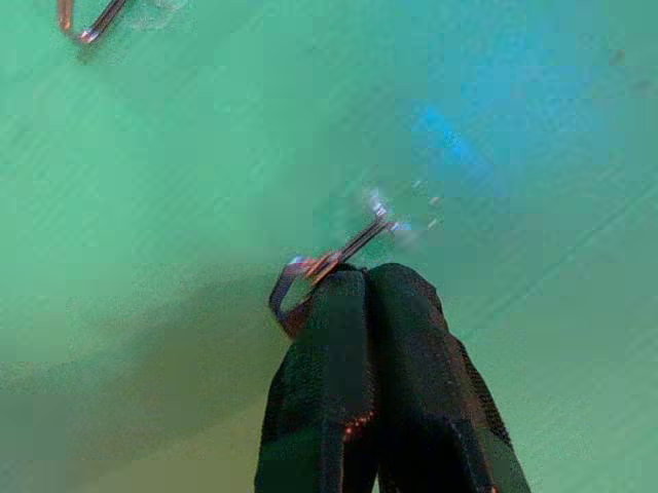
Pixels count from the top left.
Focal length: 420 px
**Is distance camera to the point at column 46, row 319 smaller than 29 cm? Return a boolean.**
true

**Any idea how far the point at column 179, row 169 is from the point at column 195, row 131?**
1.2 cm

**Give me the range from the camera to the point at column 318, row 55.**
11.5 cm

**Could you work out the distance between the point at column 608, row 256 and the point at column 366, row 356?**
8.9 cm

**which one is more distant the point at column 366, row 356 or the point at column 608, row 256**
the point at column 608, row 256

